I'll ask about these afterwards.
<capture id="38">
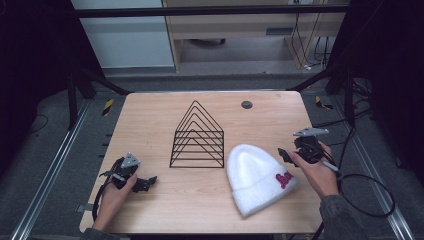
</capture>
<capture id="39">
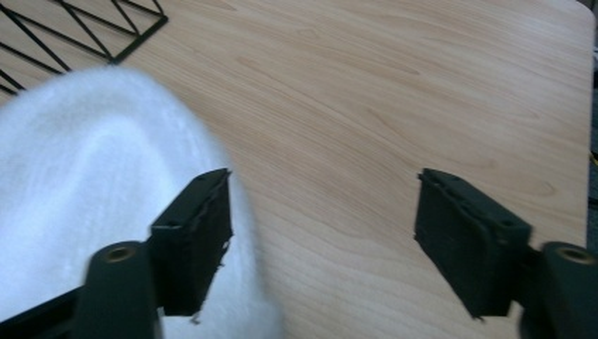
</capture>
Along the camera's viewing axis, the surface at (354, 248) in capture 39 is 7.3 inches out.
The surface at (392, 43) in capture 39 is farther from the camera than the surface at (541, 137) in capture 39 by 1.6 inches.
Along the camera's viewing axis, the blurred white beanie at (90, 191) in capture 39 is 7.0 inches out.
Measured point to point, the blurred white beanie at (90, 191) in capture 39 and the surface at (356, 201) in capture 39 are 6.3 inches apart.
